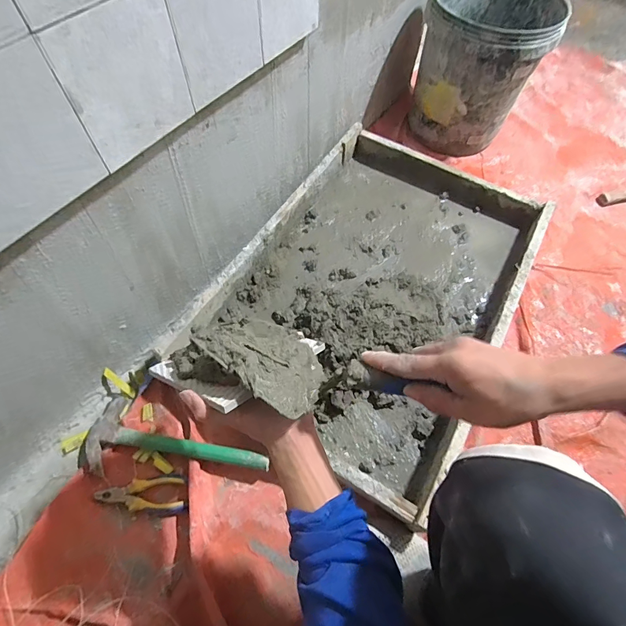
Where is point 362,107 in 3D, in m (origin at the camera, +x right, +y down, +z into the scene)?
(0.131, -0.548, 0.994)

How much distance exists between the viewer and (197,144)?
0.584 metres

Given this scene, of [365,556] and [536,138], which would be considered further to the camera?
[536,138]

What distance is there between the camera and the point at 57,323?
538 millimetres

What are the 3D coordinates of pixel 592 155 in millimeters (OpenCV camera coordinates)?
(845, -478, 1129)

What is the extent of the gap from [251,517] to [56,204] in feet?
1.754

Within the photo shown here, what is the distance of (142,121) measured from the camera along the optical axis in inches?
18.20

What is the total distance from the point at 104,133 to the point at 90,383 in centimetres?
43.5

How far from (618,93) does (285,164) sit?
1277 millimetres

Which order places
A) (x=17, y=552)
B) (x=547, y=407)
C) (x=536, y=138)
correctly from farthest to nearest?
(x=536, y=138) → (x=17, y=552) → (x=547, y=407)

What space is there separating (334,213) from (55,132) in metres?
0.627

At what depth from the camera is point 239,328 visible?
447mm

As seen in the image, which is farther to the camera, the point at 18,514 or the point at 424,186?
the point at 424,186

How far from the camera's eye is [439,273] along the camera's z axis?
83.9cm

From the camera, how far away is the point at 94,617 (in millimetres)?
538

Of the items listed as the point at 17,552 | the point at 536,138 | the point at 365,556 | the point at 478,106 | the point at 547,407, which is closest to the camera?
the point at 547,407

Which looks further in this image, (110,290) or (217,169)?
(217,169)

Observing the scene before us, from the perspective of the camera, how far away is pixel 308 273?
837 mm

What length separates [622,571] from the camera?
21.1 centimetres

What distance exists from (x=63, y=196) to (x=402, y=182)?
2.608 ft

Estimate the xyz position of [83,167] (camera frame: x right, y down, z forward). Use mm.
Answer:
(-264, -167, 430)

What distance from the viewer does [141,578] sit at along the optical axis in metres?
0.569

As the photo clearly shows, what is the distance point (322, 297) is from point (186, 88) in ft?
1.369
